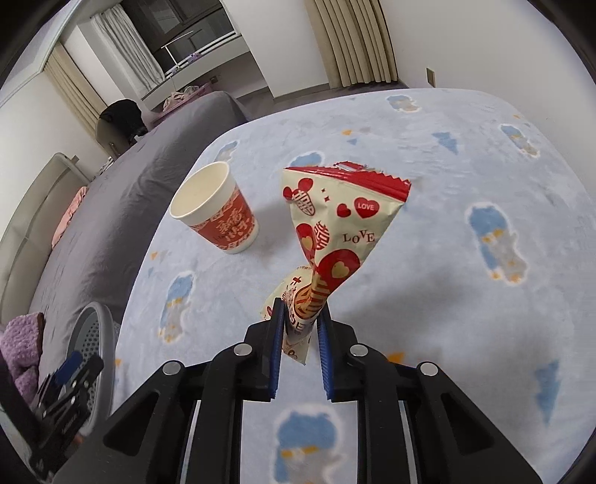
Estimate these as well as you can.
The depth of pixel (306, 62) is 1329 millimeters.
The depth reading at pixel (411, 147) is 241 millimeters.
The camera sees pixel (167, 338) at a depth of 214 millimeters.
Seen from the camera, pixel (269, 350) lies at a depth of 79 millimeters.
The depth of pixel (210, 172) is 214 millimeters.
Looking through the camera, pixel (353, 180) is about 73 millimeters away.
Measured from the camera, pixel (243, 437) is 137 millimeters away.
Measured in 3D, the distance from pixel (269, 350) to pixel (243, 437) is 131 millimeters.
